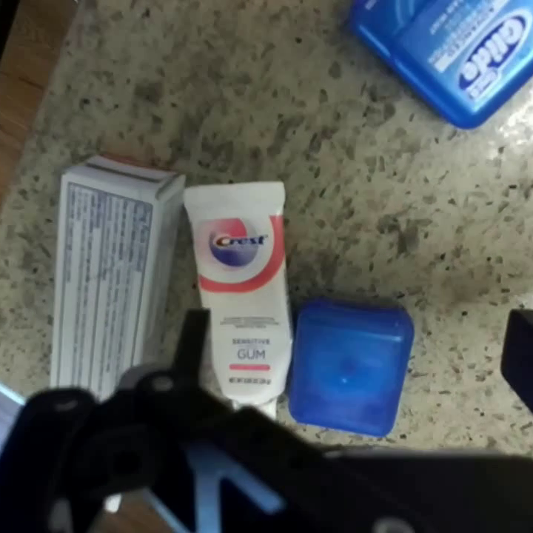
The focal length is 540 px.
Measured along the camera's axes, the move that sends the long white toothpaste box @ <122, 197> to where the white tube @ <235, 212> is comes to 3 centimeters right, 0 centimeters down and 2 centimeters forward.
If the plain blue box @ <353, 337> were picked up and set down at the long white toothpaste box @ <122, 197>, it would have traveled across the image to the left.
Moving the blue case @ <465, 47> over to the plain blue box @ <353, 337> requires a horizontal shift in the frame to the left.
